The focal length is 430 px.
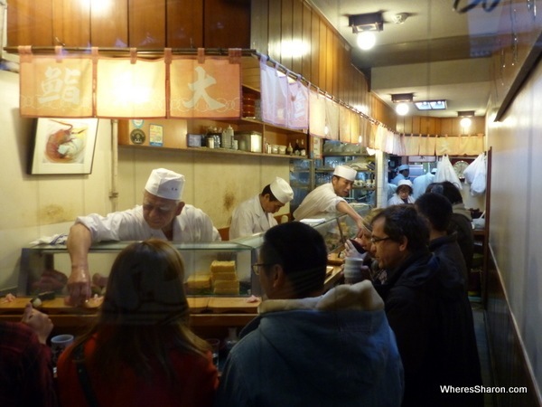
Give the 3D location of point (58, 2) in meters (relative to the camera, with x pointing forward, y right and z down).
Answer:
(2.32, -1.15, -1.09)

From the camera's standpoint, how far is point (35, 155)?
231cm

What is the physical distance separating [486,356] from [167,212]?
3205 millimetres

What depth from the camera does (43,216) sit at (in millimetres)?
2379

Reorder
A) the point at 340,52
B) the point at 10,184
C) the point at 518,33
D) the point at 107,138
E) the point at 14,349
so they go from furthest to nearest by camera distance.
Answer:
the point at 340,52
the point at 107,138
the point at 10,184
the point at 518,33
the point at 14,349

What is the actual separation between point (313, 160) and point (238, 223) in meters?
2.04

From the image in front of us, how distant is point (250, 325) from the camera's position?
1099mm

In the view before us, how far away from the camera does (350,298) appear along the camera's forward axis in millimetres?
1063

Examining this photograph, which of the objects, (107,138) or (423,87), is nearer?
(107,138)

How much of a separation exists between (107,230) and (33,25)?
1155 mm

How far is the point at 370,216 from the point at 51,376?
166cm

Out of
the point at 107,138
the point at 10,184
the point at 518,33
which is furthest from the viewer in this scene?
the point at 107,138

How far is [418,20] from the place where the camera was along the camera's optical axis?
3.98 m

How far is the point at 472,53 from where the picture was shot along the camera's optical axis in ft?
10.9

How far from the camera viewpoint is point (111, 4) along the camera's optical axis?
94.0 inches

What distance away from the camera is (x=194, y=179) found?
367 centimetres

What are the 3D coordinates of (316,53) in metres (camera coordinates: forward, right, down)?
(4.06, 0.43, -1.42)

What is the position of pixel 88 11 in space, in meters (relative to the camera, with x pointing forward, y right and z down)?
(2.36, -1.01, -1.06)

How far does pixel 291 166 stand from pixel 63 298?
295 centimetres

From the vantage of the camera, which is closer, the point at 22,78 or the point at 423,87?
the point at 22,78

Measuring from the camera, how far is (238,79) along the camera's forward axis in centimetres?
231

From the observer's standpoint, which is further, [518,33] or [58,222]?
[58,222]

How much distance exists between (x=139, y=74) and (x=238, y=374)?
1.81 m
